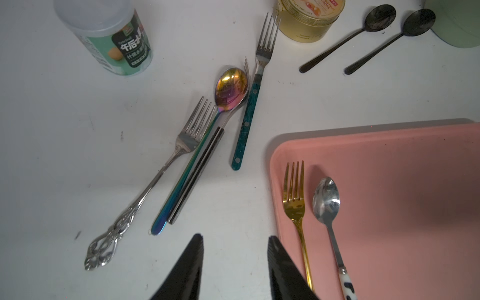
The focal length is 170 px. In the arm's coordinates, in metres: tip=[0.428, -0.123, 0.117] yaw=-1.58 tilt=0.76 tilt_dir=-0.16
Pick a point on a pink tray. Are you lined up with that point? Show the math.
Pink tray: at (405, 176)
Going straight down, the gripper lands at: (225, 219)
Error right in the image ≈ 0.251 m
Error up in the image ≈ 0.048 m
Image right, in the arm's axes = (cos(yaw), sin(yaw)) = (cos(-1.58), sin(-1.58)) = (-0.009, -1.000)
Image up, in the arm's axes = (-sin(yaw), cos(yaw)) = (1.000, -0.009)
Move = error right * image right + error up * image up = 0.251 * (-0.009, -1.000) + 0.048 * (1.000, -0.009) = (0.046, -0.251) m
Goal = tip + move = (0.428, -0.123) + (0.046, -0.251) = (0.474, -0.374) m
Distance to move = sqrt(0.046^2 + (-0.251)^2) = 0.255 m
Lined up (within 0.02 m)? 0.255 >= 0.02, so no
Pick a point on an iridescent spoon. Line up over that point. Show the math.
Iridescent spoon: at (232, 84)
Going straight down, the gripper lands at: (225, 219)
Error right in the image ≈ 0.005 m
Error up in the image ≈ 0.151 m
Image right, in the arm's axes = (cos(yaw), sin(yaw)) = (cos(-1.58), sin(-1.58)) = (-0.009, -1.000)
Image up, in the arm's axes = (-sin(yaw), cos(yaw)) = (1.000, -0.009)
Move = error right * image right + error up * image up = 0.005 * (-0.009, -1.000) + 0.151 * (1.000, -0.009) = (0.151, -0.006) m
Goal = tip + move = (0.428, -0.123) + (0.151, -0.006) = (0.579, -0.129) m
Distance to move = sqrt(0.151^2 + (-0.006)^2) = 0.151 m
Already lined up (within 0.02 m)? 0.151 >= 0.02, so no
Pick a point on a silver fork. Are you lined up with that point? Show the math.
Silver fork: at (100, 251)
Going straight down, the gripper lands at: (225, 219)
Error right in the image ≈ -0.127 m
Error up in the image ≈ -0.027 m
Image right, in the arm's axes = (cos(yaw), sin(yaw)) = (cos(-1.58), sin(-1.58)) = (-0.009, -1.000)
Image up, in the arm's axes = (-sin(yaw), cos(yaw)) = (1.000, -0.009)
Move = error right * image right + error up * image up = -0.127 * (-0.009, -1.000) + (-0.027) * (1.000, -0.009) = (-0.026, 0.127) m
Goal = tip + move = (0.428, -0.123) + (-0.026, 0.127) = (0.402, 0.004) m
Distance to move = sqrt((-0.026)^2 + 0.127^2) = 0.130 m
Lined up (within 0.02 m)? 0.130 >= 0.02, so no
